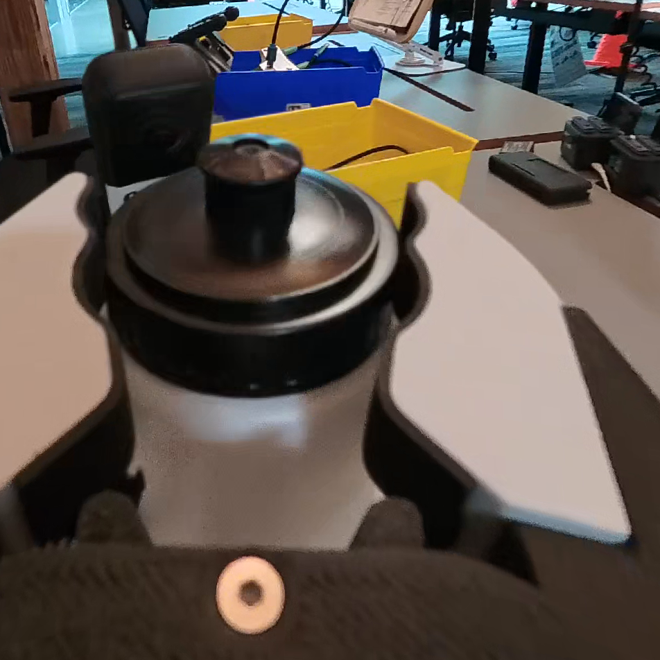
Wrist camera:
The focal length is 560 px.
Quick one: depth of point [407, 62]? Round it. In this image, the depth of point [407, 62] is roughly 130 centimeters.
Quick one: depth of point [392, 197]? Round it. In this image, the depth of point [392, 197] is roughly 58 centimeters.
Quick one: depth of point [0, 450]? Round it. In this image, the depth of point [0, 450] is roughly 7 centimeters.
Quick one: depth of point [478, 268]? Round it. In this image, the depth of point [478, 268] is roughly 10 centimeters.
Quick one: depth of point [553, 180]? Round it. In this image, the depth of point [553, 180] is roughly 70 centimeters.
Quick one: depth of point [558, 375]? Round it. In this image, the depth of point [558, 375] is roughly 9 centimeters.
